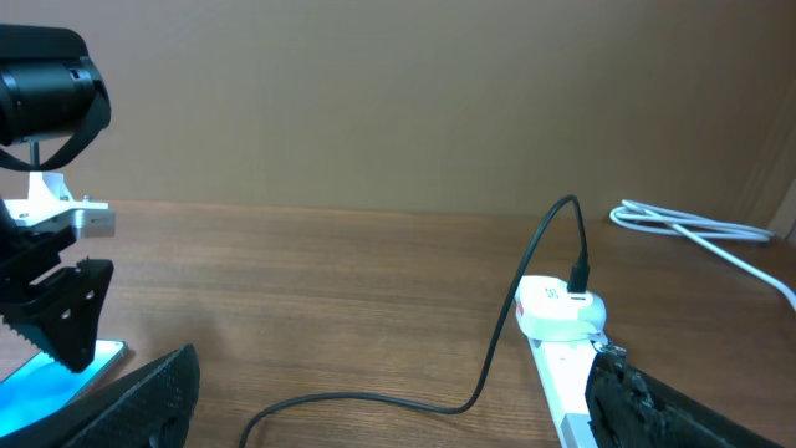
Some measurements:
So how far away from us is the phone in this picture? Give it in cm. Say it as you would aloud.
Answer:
thirty-one centimetres
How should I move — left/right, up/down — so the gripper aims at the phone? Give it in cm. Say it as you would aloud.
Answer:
left by twenty-seven centimetres; down by seventeen centimetres
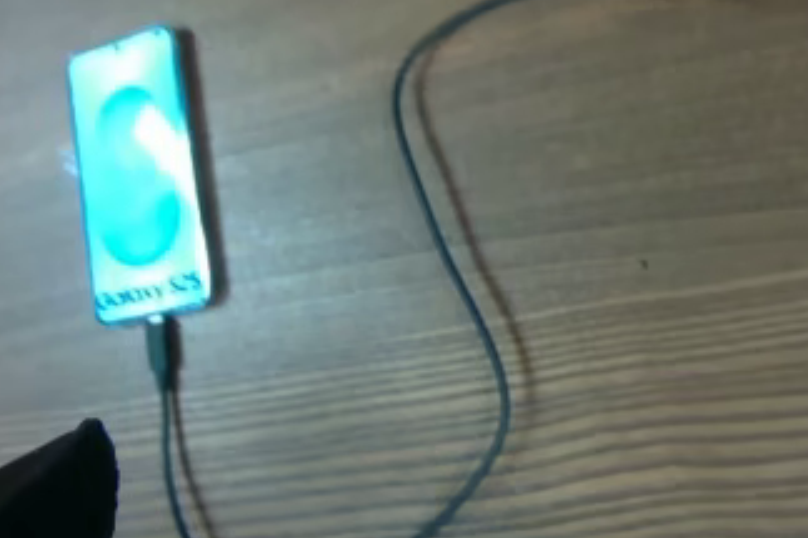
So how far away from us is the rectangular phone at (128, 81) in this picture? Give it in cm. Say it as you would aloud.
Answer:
forty-two centimetres
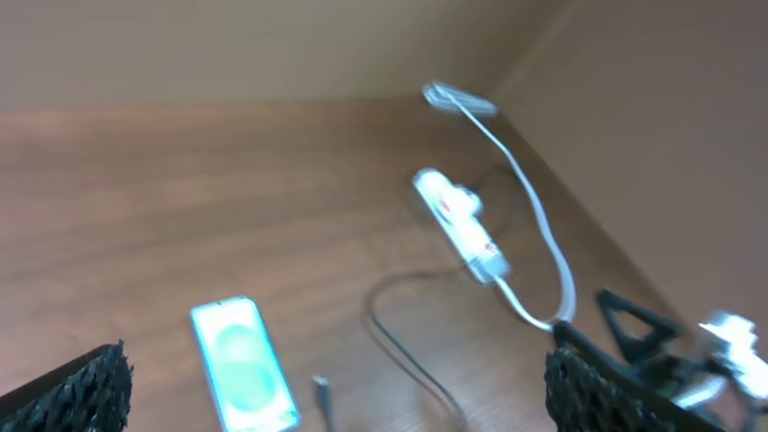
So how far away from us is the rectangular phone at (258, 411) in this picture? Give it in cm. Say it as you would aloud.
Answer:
forty-four centimetres
